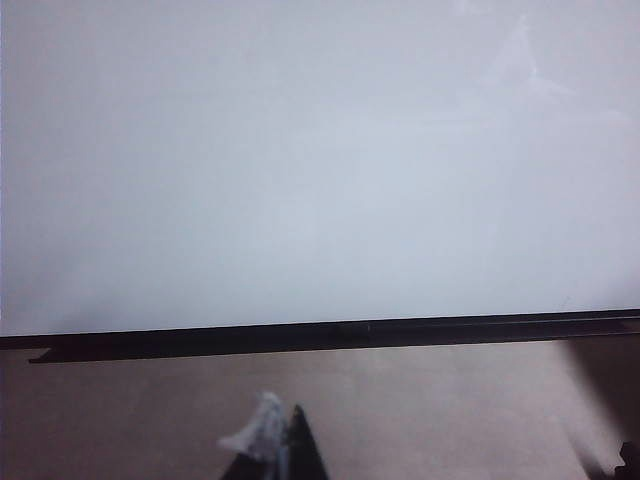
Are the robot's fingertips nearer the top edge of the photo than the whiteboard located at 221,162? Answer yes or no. No.
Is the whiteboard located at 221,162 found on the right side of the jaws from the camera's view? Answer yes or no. no
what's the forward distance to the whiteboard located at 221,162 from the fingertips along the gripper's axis Something like 0.320 meters.
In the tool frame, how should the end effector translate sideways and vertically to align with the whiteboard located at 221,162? Go 0.089 meters to the left and 0.055 meters down.
